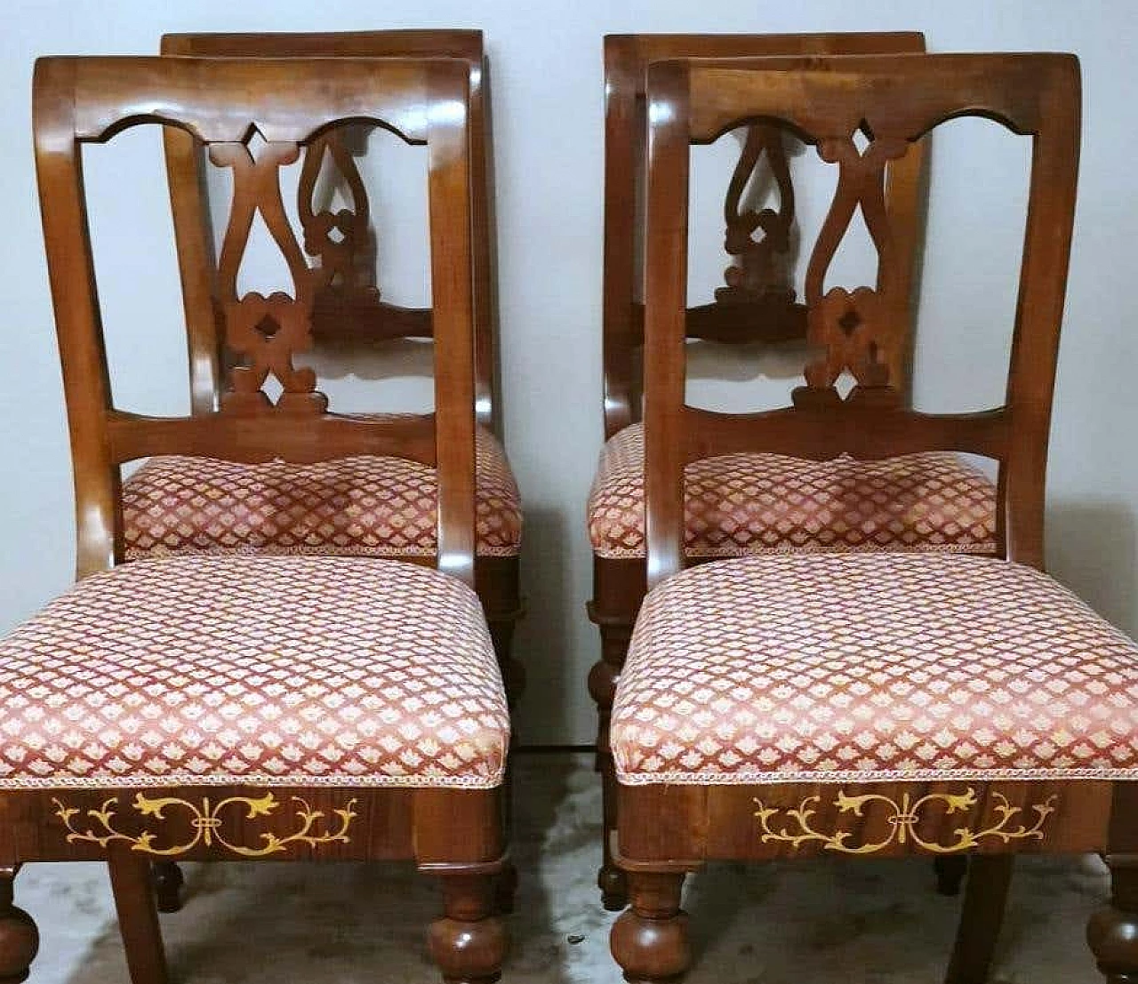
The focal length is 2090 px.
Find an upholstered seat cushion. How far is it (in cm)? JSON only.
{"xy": [797, 503], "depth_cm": 218.8}
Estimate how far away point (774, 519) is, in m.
2.182
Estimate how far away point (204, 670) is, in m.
1.780
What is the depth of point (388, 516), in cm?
220.1
